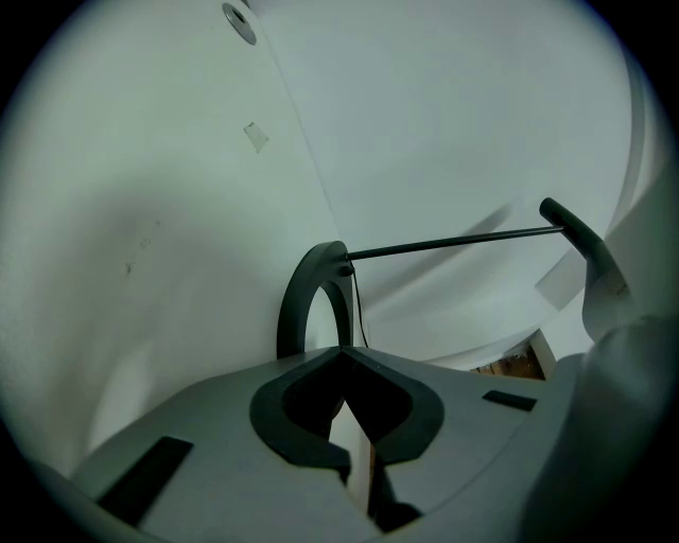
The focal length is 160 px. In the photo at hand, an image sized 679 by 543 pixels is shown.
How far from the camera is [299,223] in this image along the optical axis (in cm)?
14.8

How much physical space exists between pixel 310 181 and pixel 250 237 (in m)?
0.149

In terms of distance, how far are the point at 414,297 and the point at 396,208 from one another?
255mm

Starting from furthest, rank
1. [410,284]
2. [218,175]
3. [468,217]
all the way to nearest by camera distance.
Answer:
[410,284] → [468,217] → [218,175]

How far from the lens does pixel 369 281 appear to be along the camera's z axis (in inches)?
14.97

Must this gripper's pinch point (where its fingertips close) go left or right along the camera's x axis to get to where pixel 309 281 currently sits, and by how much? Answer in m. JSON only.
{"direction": "left", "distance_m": 0.028}

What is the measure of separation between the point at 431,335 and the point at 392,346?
0.118 metres

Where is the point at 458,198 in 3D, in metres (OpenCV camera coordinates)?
(0.223, -0.130, 0.241)

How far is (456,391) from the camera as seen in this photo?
45 mm

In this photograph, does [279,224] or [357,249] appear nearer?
[279,224]

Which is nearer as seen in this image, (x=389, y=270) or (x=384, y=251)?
(x=384, y=251)

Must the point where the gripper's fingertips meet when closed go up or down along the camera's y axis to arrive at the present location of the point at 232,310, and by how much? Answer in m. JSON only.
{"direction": "up", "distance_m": 0.034}

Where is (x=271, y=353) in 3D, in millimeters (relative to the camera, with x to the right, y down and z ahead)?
(-38, 48, 81)

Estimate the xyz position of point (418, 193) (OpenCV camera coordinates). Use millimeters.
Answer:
(140, -132, 247)

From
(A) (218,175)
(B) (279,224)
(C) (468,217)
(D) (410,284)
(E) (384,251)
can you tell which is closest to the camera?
(A) (218,175)

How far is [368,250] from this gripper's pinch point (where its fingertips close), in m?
0.124

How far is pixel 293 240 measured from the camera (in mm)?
131

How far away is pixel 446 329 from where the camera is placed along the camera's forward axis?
400 millimetres

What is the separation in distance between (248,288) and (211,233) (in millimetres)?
33

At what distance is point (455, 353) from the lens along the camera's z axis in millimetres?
346

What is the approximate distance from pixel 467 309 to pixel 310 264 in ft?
1.759

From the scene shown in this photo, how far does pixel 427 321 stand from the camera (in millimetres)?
434

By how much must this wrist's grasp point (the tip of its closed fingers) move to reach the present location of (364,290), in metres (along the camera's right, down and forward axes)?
(0.059, 0.000, 0.290)

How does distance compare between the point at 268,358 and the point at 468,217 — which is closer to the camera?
the point at 268,358

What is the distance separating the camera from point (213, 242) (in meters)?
0.061

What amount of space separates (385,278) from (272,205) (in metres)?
0.317

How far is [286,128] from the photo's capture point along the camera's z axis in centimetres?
14.6
